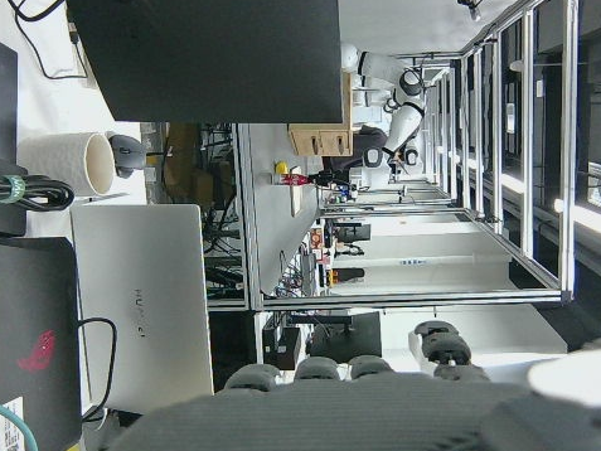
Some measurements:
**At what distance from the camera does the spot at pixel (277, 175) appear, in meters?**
2.480 m

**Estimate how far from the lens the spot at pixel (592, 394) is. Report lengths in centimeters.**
9.1 cm

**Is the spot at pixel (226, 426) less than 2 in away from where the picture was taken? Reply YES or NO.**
NO

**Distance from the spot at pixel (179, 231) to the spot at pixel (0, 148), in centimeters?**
23.8 cm

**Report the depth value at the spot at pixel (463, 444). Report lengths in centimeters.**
8.6 cm

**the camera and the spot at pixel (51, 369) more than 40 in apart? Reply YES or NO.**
NO

